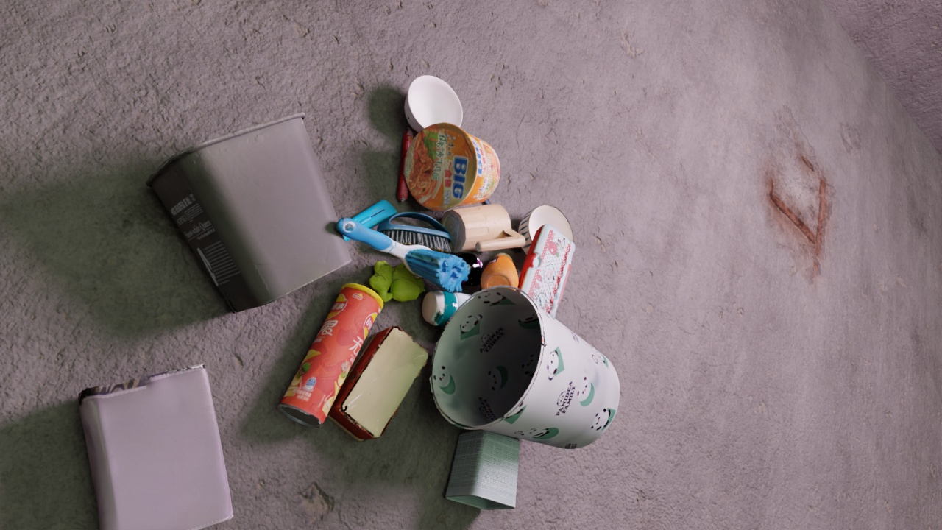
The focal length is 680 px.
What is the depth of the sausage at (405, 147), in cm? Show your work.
Opposite edges: (408, 129), (401, 202)
True size across the line of sight ≈ 13.2 cm
Size in the image = √((408 - 401)² + (202 - 129)²) = 73 px
Distance = focal length × true size / size in the image = 680 × 13.2 / 73 = 123.0 cm
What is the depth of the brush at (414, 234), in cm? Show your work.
Opposite edges: (378, 224), (451, 240)
True size across the line of sight ≈ 12.8 cm
Size in the image = √((451 - 378)² + (240 - 224)²) = 75 px
Distance = focal length × true size / size in the image = 680 × 12.8 / 75 = 116.1 cm
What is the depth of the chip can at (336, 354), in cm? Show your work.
Opposite edges: (368, 287), (295, 421)
True size across the line of sight ≈ 22.9 cm
Size in the image = √((368 - 295)² + (421 - 287)²) = 153 px
Distance = focal length × true size / size in the image = 680 × 22.9 / 153 = 101.8 cm
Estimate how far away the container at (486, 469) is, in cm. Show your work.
Opposite edges: (480, 430), (480, 509)
True size across the line of sight ≈ 13.0 cm
Size in the image = 509 - 430 = 79 px
Distance = focal length × true size / size in the image = 680 × 13.0 / 79 = 111.9 cm
